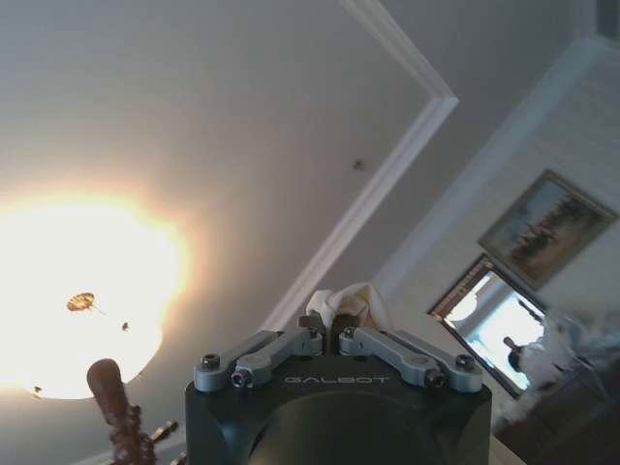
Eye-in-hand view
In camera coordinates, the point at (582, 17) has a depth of 2.739 m.
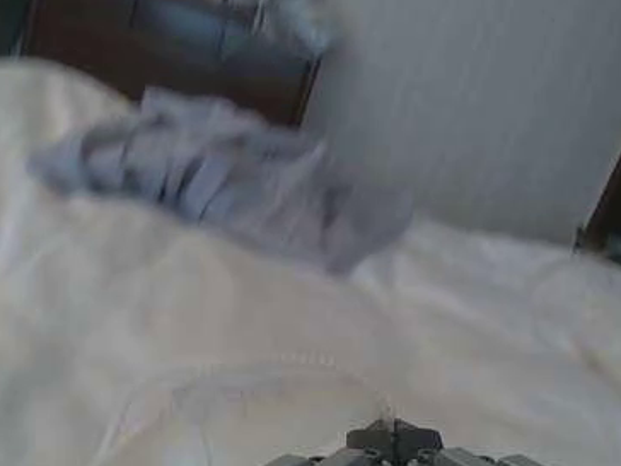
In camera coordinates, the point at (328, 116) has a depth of 3.343 m.
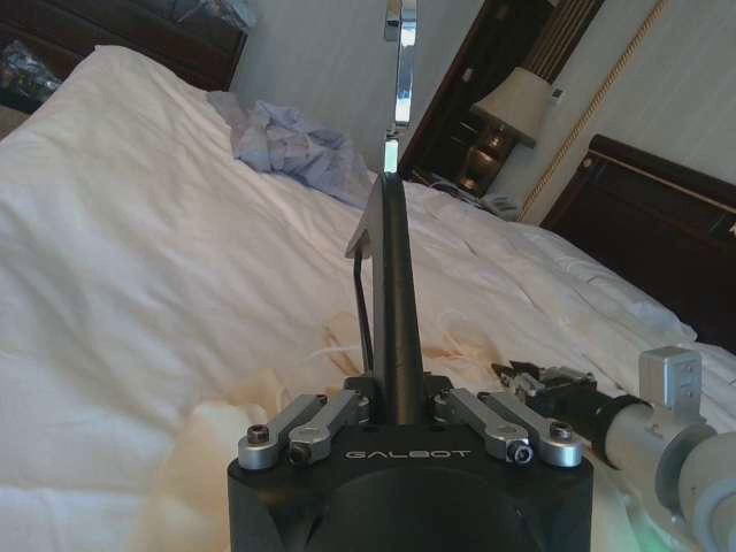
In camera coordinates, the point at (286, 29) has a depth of 3.132 m.
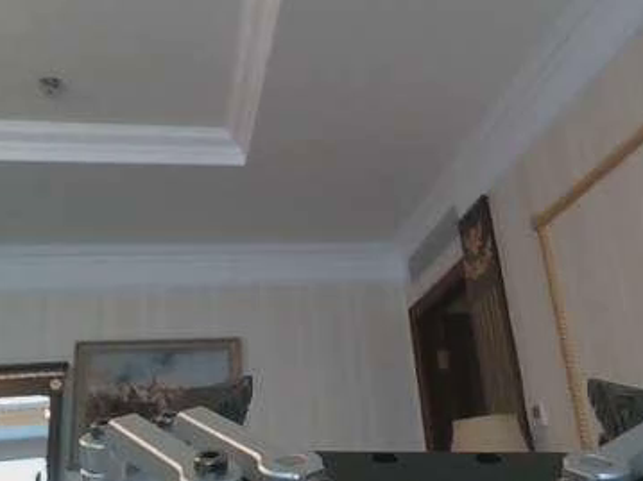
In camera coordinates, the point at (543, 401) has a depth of 2.526 m.
